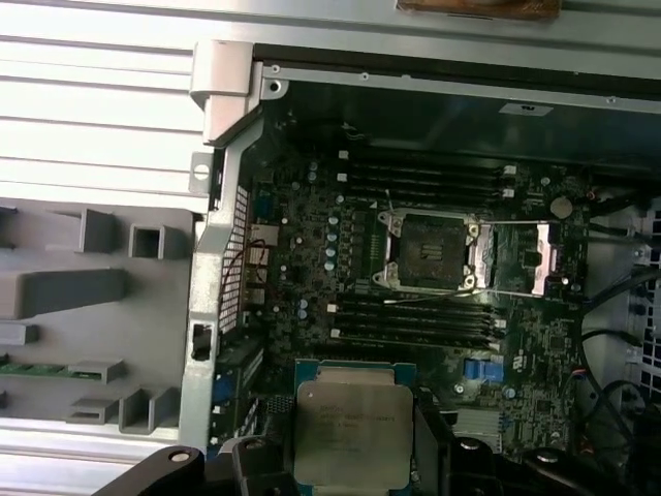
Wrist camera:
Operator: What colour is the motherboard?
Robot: Dark green
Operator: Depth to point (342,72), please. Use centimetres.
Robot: Its depth is about 22.6 cm.
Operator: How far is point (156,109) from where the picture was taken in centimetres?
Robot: Close to 40.0 cm.
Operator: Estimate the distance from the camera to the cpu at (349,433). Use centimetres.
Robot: I'd say 14.8 cm.
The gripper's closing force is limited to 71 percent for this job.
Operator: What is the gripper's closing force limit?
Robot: The closing force limit is 71 percent.
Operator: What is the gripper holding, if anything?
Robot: The gripper is holding a computer processor.
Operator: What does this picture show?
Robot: A gripper holds a processor over an open computer case, where a motherboard with an open, empty socket is visible.
